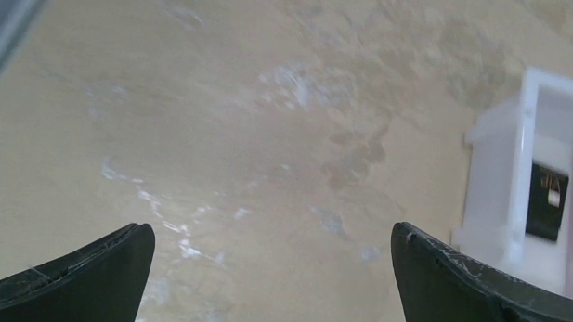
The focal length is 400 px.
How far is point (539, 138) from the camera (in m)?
0.36
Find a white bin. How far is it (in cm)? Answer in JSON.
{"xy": [500, 137], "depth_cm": 30.5}
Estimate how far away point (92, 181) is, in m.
0.30
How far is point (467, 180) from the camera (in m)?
0.35
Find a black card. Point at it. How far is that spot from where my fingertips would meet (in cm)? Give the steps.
Where the fingertips would meet: pixel (270, 232), depth ≈ 14.8 cm
Black card: pixel (546, 203), depth ≈ 34.6 cm
Forward = object depth − fingertip depth = 34.6 − 14.8 = 19.8 cm
Right of the fingertips ≈ 23.1 cm
Down from the fingertips ≈ 0.9 cm
Distance = √(forward² + right² + down²) = √(19.8² + 23.1² + 0.9²) = 30.4 cm
